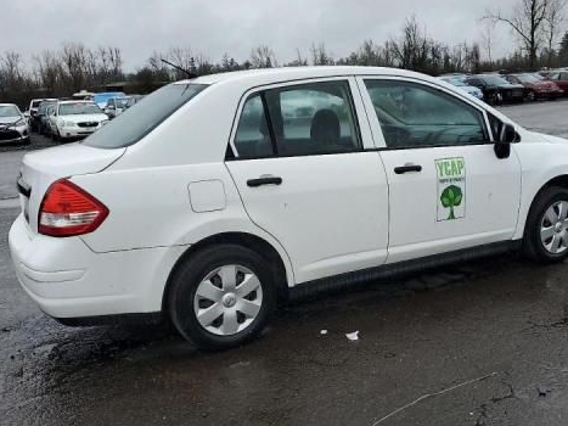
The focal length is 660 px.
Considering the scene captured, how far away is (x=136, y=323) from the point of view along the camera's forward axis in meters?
4.03

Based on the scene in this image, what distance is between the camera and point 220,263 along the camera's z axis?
4.09 metres

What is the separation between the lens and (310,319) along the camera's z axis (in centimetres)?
474

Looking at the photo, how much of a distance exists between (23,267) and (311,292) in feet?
5.97

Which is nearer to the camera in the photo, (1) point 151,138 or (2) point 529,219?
(1) point 151,138

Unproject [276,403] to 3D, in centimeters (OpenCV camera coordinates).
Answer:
(-4, 103, 357)

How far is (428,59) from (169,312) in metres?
54.8

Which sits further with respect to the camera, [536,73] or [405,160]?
[536,73]

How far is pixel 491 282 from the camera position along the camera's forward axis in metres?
5.27

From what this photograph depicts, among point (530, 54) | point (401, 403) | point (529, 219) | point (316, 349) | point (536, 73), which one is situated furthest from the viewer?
point (530, 54)

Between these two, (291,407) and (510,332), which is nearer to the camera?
(291,407)

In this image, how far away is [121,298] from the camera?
3.94m

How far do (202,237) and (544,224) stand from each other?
9.85 ft

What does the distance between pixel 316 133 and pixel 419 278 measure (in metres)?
1.73

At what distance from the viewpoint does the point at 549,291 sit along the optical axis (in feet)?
16.4

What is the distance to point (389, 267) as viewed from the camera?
4.72m

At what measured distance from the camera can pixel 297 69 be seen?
465cm

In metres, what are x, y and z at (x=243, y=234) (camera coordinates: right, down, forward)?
(-0.25, 0.13, 4.18)

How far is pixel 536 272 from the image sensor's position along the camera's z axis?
17.8 ft

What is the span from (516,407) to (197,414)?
1.66 metres

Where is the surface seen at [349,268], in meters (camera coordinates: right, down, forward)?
(0.45, 0.38, 4.56)

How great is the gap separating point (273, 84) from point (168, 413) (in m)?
2.17

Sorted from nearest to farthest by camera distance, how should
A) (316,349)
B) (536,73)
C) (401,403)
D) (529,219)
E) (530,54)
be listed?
(401,403), (316,349), (529,219), (536,73), (530,54)
